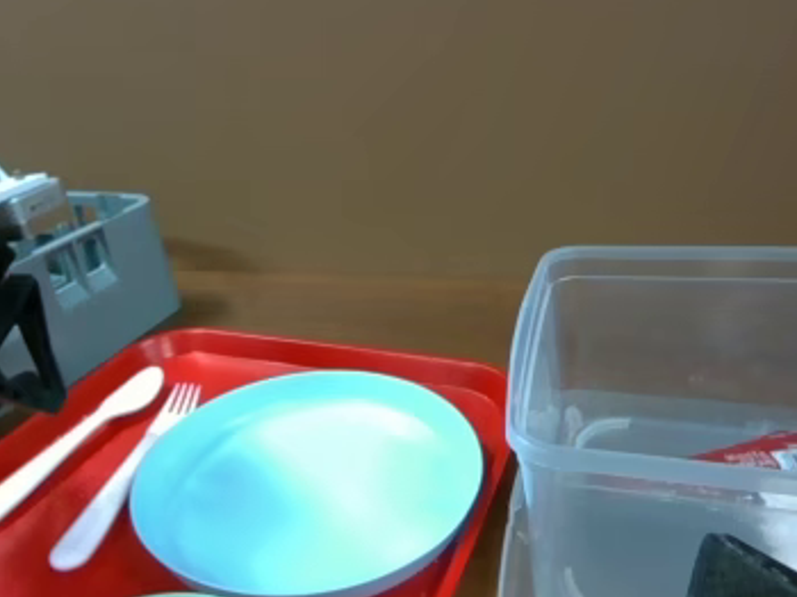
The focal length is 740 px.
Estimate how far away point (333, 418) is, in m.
0.451
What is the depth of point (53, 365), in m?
0.391
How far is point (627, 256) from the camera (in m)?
0.381
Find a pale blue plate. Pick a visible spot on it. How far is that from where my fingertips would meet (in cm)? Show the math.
Where the fingertips would meet: pixel (333, 567), depth ≈ 9.5 cm
Pale blue plate: pixel (303, 495), depth ≈ 39.0 cm
Ahead = object depth − fingertip depth = 39.0 − 9.5 = 29.5 cm
Right of the fingertips ≈ -1.6 cm
Down from the fingertips ≈ 7.1 cm
Straight-line distance = √(ahead² + right² + down²) = √(29.5² + (-1.6)² + 7.1²) = 30.4 cm
